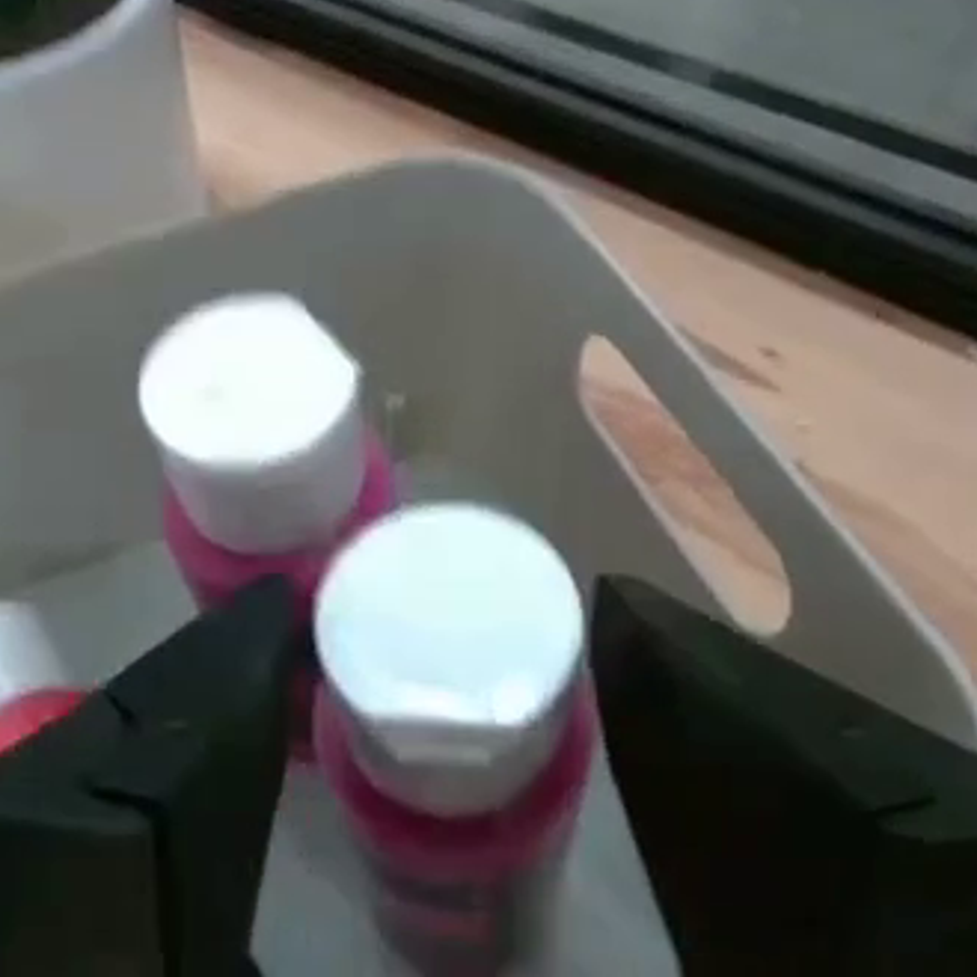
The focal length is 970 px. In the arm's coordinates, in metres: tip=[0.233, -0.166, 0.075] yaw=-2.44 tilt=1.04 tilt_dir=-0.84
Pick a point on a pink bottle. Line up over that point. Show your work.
Pink bottle: at (440, 711)
Where the gripper would land: (447, 612)
Error right in the picture ≈ -0.002 m
Error up in the picture ≈ -0.017 m
Picture right, in the arm's axes = (cos(yaw), sin(yaw)) = (cos(-2.44), sin(-2.44)) = (-0.764, -0.645)
Picture up, in the arm's axes = (-sin(yaw), cos(yaw)) = (0.645, -0.764)
Move = error right × picture right + error up × picture up = -0.002 × (-0.764, -0.645) + (-0.017) × (0.645, -0.764) = (-0.009, 0.014) m
New position = tip + move = (0.233, -0.166) + (-0.009, 0.014) = (0.224, -0.152) m
Distance to move = √((-0.009)² + 0.014²) = 0.017 m
Lined up before moving (within 0.02 m)? 0.017 < 0.02, so yes
